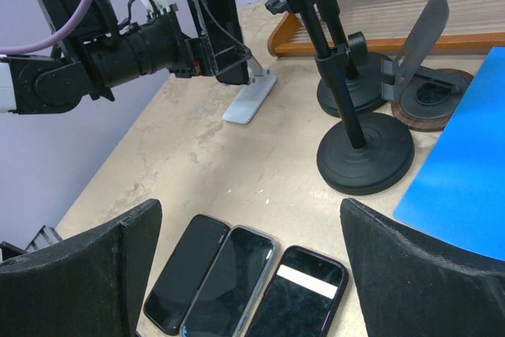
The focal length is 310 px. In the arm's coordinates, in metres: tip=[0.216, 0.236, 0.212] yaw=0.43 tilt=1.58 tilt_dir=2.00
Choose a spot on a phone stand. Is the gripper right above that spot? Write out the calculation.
Phone stand: at (422, 90)
Spot straight below the gripper: (358, 304)
Offset right in the picture: about 0.128 m
Offset up in the picture: about 0.222 m
Picture right, in the arm's axes = (cos(yaw), sin(yaw)) = (cos(0.43), sin(0.43)) = (0.909, 0.417)
Picture up, in the arm's axes = (-sin(yaw), cos(yaw)) = (-0.417, 0.909)
Move = offset right * picture right + offset up * picture up = 0.128 * (0.909, 0.417) + 0.222 * (-0.417, 0.909) = (0.024, 0.255) m
New position = tip + move = (0.216, 0.236) + (0.024, 0.255) = (0.240, 0.491) m
Length of the move = sqrt(0.024^2 + 0.255^2) = 0.256 m
Lined up (within 0.02 m)? 0.256 >= 0.02, so no
